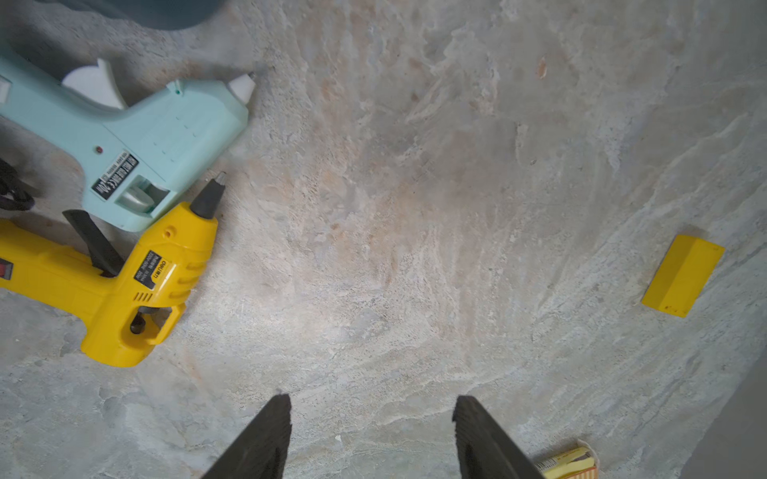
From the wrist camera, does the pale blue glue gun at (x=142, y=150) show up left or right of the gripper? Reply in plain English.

For alignment with the pale blue glue gun at (x=142, y=150), the direction of travel is left.

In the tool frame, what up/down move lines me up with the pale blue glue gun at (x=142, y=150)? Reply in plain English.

The gripper's vertical error to the pale blue glue gun at (x=142, y=150), expressed in its own frame, is 69 millimeters up.

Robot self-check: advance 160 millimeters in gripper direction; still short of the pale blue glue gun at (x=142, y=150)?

no

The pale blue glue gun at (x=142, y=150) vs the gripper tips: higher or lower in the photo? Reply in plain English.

The pale blue glue gun at (x=142, y=150) is higher in the photo.

